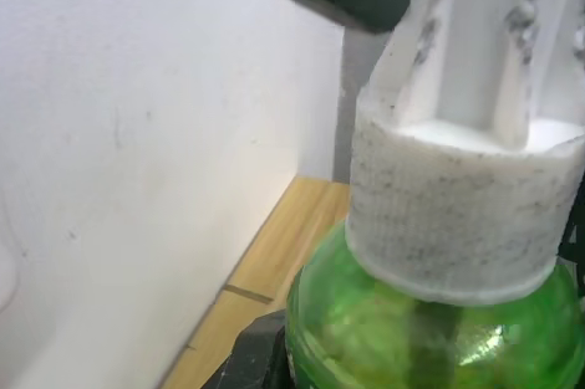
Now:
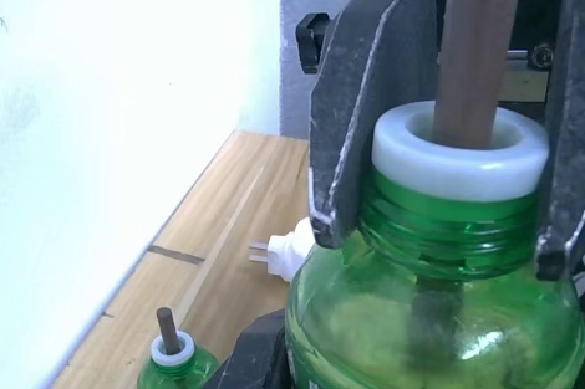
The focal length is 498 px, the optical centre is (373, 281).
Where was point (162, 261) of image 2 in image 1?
[236, 300]
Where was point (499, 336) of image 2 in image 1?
moved
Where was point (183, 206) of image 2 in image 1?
[253, 248]
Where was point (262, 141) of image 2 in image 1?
[321, 187]
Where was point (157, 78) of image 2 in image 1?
[242, 140]
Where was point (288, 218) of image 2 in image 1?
hidden
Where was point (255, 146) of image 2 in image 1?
[315, 191]
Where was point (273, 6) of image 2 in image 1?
[334, 62]
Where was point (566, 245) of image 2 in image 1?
moved
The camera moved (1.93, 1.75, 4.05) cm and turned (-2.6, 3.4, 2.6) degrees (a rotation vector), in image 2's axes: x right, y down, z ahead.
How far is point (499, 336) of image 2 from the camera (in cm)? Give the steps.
Match in image 1: it moved, so can't triangulate
Depth by eye ≈ 6.1 cm
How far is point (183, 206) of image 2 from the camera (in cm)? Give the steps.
Match in image 1: (253, 248)
Lens distortion: small
Without the rotation = (253, 248) rotated by (2.6, -3.4, -2.6) degrees = (219, 231)
Parallax in x = 219 − 183 = 36 px
Pixels from centre = 219 − 373 = -154 px
Depth = (focal length × move right − pixels from centre × move ahead) / parallax = (498 × 1.93 − (-154) × 4.05) / 36 = (961.14 − (-623.7)) / 36 = 1584.84 / 36 = 44.0 cm
